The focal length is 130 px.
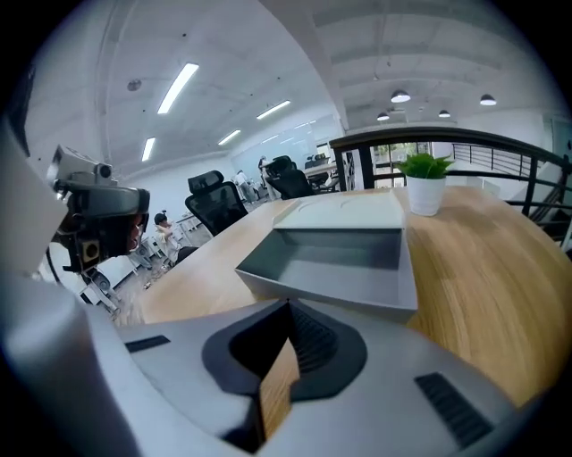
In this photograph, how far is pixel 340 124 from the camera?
3.669 metres

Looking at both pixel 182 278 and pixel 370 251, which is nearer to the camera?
pixel 370 251

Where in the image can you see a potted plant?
(426, 182)

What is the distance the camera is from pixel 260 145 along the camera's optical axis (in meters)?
4.881

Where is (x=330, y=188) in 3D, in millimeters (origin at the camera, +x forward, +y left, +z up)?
(1560, -518, 548)

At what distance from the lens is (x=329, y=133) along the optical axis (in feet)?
13.106

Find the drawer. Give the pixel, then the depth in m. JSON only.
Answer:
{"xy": [332, 261], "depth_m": 0.246}

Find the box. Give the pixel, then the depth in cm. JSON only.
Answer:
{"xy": [348, 212], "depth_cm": 24.7}

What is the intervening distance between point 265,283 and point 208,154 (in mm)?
7074

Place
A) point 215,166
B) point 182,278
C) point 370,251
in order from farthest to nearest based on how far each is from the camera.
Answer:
point 215,166
point 182,278
point 370,251

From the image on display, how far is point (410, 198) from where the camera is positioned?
0.288 metres

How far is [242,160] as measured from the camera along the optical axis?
5455 mm

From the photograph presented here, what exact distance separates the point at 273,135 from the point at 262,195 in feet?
8.274

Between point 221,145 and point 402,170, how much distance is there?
7212 mm

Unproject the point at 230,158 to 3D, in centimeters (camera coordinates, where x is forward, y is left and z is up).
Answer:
(568.6, 276.1, 361.0)

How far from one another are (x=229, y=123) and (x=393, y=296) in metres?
6.327

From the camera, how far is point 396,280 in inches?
6.58

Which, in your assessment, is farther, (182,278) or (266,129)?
(266,129)

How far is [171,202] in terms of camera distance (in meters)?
3.951

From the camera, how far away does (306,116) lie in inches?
150.44
